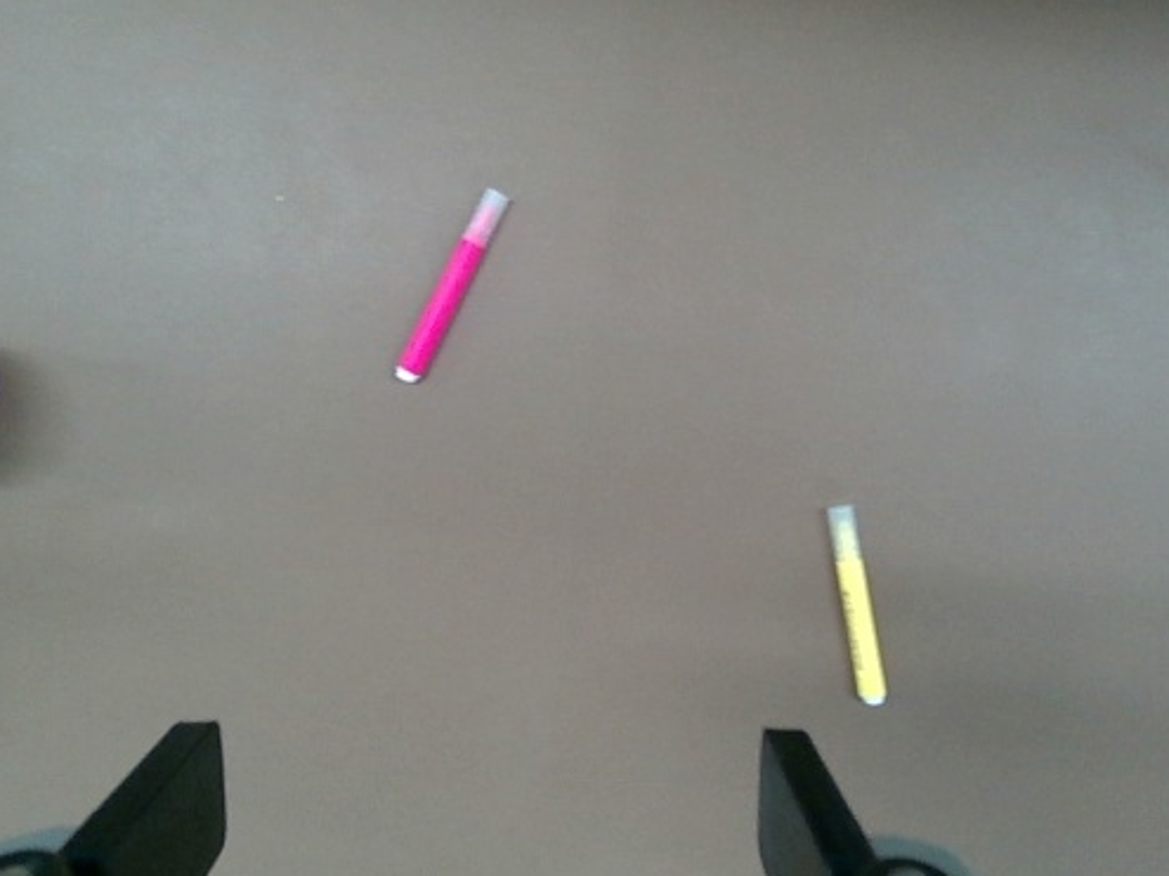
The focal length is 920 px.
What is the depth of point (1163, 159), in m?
0.568
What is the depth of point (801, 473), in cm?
59.3
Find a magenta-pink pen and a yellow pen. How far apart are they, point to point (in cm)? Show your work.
Magenta-pink pen: at (468, 253), depth ~ 58.3 cm
Yellow pen: at (841, 518), depth ~ 59.1 cm
Gap in the image plane ~ 29.4 cm
Depth gap = 59.1 - 58.3 = 0.8 cm
Distance = sqrt(gap in the image plane**2 + depth gap**2) = sqrt(29.4**2 + 0.8**2) = 29.4 cm
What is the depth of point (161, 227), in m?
0.596
